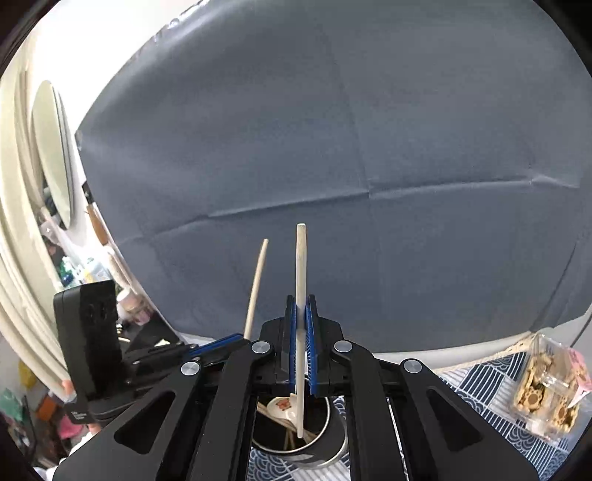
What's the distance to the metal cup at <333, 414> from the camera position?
18.1 centimeters.

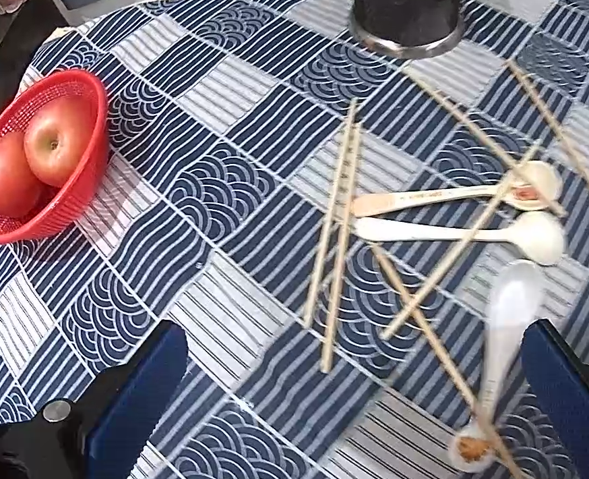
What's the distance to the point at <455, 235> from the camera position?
27.2 centimeters.

